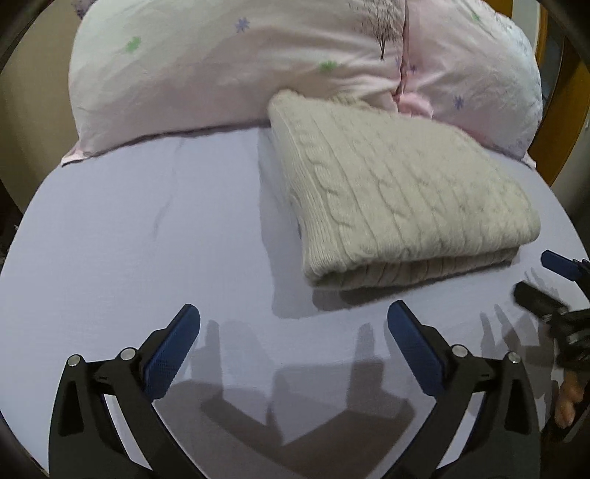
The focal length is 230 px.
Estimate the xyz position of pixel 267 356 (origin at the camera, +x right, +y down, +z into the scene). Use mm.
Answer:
(-13, 60, 112)

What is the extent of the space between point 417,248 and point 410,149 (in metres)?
0.079

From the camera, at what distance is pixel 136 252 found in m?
0.144

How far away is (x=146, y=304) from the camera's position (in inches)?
4.82

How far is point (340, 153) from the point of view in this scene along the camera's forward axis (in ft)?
0.395

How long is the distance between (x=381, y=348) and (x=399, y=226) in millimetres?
71

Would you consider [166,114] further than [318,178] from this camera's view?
Yes

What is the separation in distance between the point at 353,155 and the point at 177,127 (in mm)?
237

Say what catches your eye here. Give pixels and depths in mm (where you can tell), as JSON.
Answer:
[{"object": "cream cable-knit sweater", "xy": [398, 192]}, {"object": "lavender bed sheet", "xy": [147, 228], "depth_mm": 158}]

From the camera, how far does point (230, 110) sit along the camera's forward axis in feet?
0.767

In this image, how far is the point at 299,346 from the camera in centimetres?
11.6

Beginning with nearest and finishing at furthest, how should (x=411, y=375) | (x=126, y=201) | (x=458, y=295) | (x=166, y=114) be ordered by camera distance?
(x=411, y=375)
(x=458, y=295)
(x=126, y=201)
(x=166, y=114)

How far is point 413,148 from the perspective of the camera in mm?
136

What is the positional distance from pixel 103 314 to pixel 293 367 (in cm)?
13.3

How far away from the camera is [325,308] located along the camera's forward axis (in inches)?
5.12

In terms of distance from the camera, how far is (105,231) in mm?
154

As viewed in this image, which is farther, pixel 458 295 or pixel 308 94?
pixel 308 94

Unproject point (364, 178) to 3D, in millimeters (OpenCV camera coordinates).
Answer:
(37, -34, 111)
